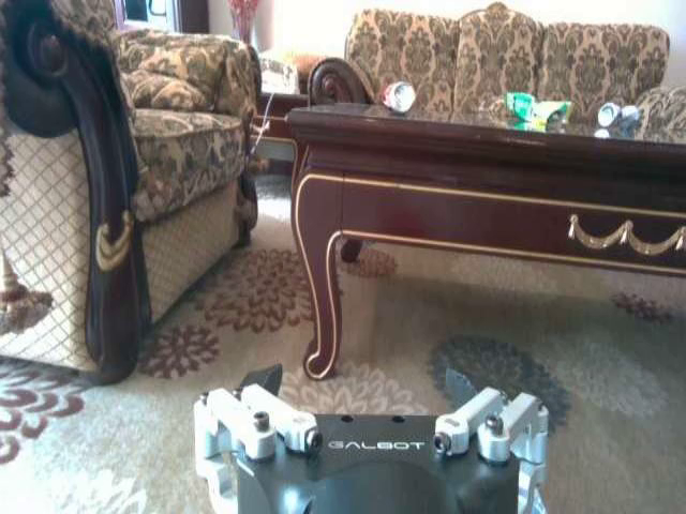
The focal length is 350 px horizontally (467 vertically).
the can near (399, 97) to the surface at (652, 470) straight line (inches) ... 32.6
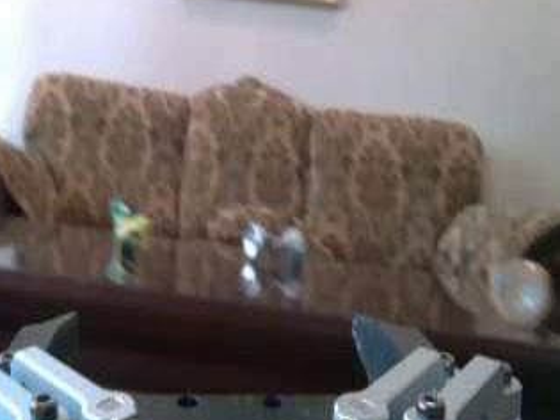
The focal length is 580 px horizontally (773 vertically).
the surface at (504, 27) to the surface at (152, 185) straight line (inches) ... 70.8
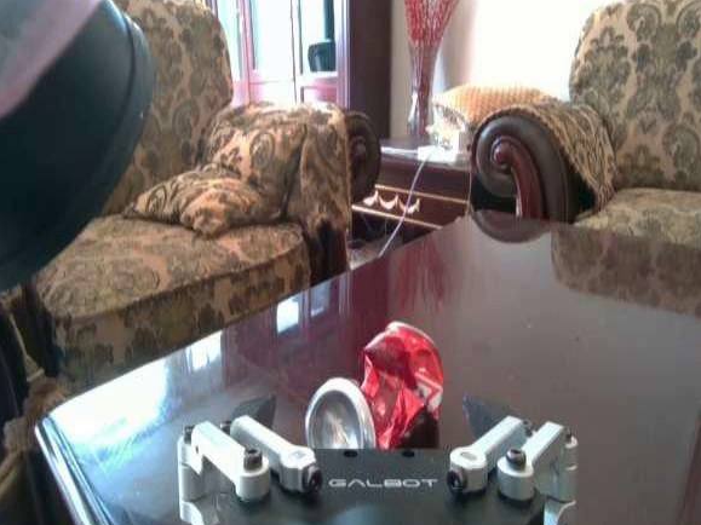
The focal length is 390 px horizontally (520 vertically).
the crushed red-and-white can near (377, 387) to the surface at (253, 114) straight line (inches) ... 44.2
